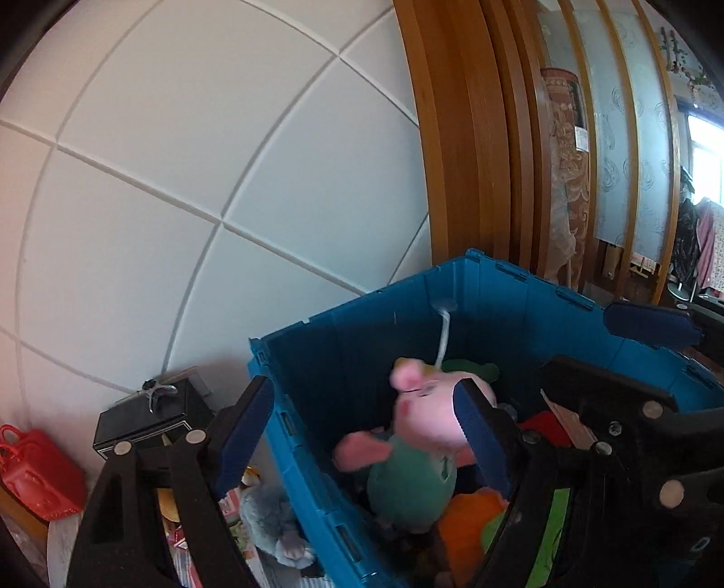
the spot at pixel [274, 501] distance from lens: 13.3 inches.
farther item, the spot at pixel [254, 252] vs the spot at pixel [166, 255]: The spot at pixel [254, 252].
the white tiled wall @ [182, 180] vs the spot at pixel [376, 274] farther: The spot at pixel [376, 274].
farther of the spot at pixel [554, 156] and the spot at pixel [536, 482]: The spot at pixel [554, 156].
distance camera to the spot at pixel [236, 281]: 18.8 inches.
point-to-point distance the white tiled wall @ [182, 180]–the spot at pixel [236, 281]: 8.4 inches.
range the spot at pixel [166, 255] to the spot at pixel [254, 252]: 6.5 inches.
